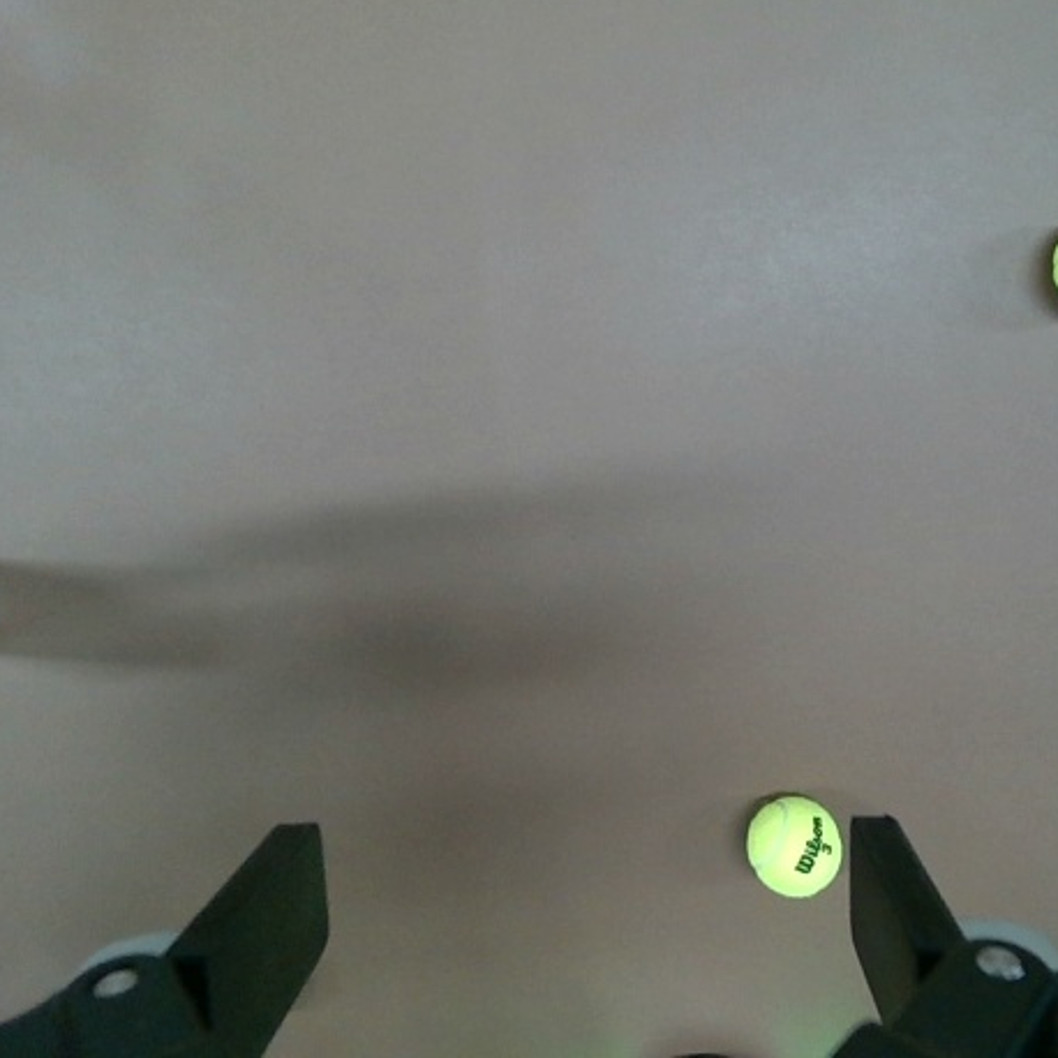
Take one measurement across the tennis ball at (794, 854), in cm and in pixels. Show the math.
True size ≈ 6.9 cm
Endpoints: (794, 795), (794, 897)
Size in pixels = 897 − 795 = 102 px
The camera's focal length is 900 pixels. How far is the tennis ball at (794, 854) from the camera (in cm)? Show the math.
Distance from the camera = focal length × true size / size in pixels = 900 × 6.9 / 102 = 60.9 cm
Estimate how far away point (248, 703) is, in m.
0.69
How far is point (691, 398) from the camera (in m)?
0.63
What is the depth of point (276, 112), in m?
0.60
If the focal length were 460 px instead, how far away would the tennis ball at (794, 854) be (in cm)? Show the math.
Distance from the camera = focal length × true size / size in pixels = 460 × 6.9 / 102 = 31.1 cm
